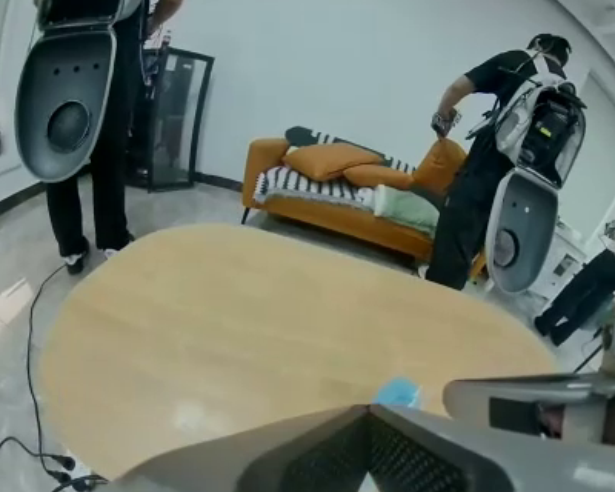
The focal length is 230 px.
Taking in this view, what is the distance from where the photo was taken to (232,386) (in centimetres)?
22.0

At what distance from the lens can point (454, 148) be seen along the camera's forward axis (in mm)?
1095

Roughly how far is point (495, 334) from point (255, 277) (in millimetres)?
511

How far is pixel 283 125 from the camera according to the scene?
1789mm

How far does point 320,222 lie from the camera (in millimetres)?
1390

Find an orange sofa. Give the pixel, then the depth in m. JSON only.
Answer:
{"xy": [354, 179], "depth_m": 1.336}

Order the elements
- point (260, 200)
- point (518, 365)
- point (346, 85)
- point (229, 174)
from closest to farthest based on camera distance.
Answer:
1. point (518, 365)
2. point (260, 200)
3. point (346, 85)
4. point (229, 174)

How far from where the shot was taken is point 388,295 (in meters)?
0.42

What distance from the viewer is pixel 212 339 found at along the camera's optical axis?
0.27 m

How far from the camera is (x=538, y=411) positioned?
0.182 ft

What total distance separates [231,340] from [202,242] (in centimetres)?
24.0

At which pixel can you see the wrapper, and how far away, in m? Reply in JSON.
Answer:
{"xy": [397, 391], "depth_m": 0.226}

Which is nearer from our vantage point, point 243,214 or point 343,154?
point 343,154

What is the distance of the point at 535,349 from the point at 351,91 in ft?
6.22

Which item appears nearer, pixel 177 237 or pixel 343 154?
pixel 177 237

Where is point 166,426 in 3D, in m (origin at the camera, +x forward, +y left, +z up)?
(0.168, 0.142, -0.158)

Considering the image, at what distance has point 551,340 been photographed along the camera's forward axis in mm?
1082

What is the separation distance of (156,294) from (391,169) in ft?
4.19

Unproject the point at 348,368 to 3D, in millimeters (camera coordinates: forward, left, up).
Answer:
(264, -47, -155)
